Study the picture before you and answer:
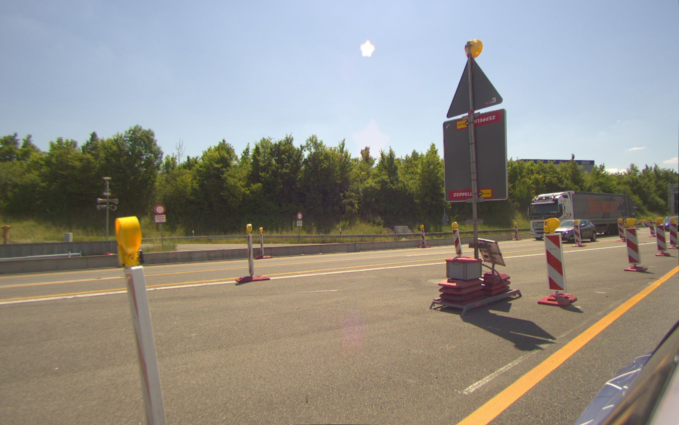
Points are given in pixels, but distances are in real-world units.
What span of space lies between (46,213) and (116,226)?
7.32m

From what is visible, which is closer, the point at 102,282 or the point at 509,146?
the point at 509,146

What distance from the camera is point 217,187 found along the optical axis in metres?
40.7

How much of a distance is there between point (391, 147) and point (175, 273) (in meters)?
37.9

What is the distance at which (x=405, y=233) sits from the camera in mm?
35696

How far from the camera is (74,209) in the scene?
37954mm

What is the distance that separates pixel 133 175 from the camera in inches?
1585

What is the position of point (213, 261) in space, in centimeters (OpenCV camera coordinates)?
(-580, 241, 1673)

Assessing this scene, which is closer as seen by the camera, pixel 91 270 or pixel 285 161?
pixel 91 270

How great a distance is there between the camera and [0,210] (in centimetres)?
3517

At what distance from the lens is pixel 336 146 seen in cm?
4553

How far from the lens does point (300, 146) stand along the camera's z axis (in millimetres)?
43632

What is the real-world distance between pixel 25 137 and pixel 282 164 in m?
32.9

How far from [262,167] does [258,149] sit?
2.19 metres

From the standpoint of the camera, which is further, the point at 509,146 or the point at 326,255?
the point at 326,255

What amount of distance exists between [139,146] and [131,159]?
245cm

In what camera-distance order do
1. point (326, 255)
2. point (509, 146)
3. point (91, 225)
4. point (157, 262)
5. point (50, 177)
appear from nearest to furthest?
point (509, 146)
point (157, 262)
point (326, 255)
point (91, 225)
point (50, 177)

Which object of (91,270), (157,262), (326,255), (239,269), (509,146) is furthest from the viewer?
(326,255)

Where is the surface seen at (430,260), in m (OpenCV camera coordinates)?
(3.71, 1.96, 13.64)

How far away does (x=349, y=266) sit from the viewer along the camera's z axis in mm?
12234

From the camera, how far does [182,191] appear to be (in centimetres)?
4020

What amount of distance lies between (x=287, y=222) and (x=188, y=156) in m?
20.3

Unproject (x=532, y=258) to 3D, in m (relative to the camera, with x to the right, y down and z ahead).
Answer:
(7.77, 1.88, 13.82)
